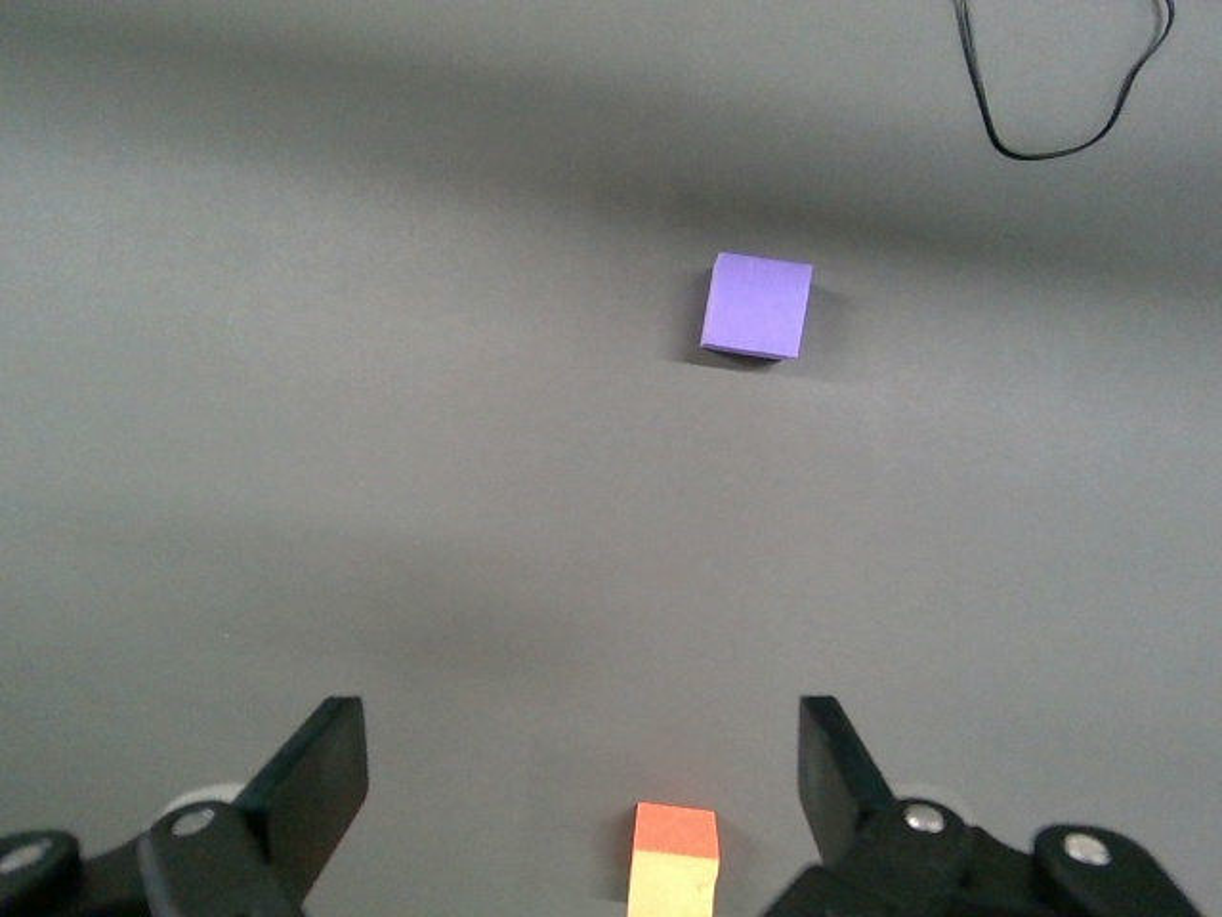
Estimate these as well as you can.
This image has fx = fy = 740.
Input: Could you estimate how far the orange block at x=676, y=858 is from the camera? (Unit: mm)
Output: The orange block at x=676, y=858 sits about 518 mm away.
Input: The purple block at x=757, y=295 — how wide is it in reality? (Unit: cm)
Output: Just about 6.2 cm.
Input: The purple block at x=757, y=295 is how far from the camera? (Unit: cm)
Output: I'd say 48.0 cm.
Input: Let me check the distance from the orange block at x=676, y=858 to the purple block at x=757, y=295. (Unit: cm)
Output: Estimated: 39.3 cm.
